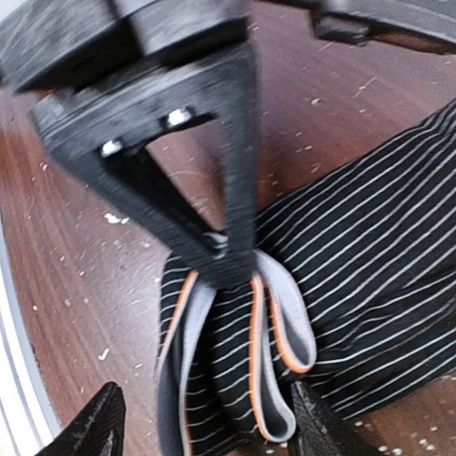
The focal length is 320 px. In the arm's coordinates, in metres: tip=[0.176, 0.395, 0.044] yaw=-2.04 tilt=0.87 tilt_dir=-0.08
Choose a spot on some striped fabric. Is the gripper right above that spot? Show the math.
Striped fabric: pixel (388, 242)
Where the gripper would land: (215, 395)
Offset right in the picture ≈ 0.064 m
Offset up in the picture ≈ 0.048 m
Picture right, in the arm's axes = (cos(yaw), sin(yaw)) = (cos(-2.04), sin(-2.04)) = (-0.452, -0.892)
Picture up, in the arm's axes = (-sin(yaw), cos(yaw)) = (0.892, -0.452)
Move = offset right × picture right + offset up × picture up = 0.064 × (-0.452, -0.892) + 0.048 × (0.892, -0.452) = (0.014, -0.079) m
Goal = tip + move = (0.176, 0.395) + (0.014, -0.079) = (0.190, 0.316) m
Distance to move = √(0.014² + (-0.079)²) = 0.080 m
Lined up (within 0.02 m)? 0.080 ≥ 0.02, so no
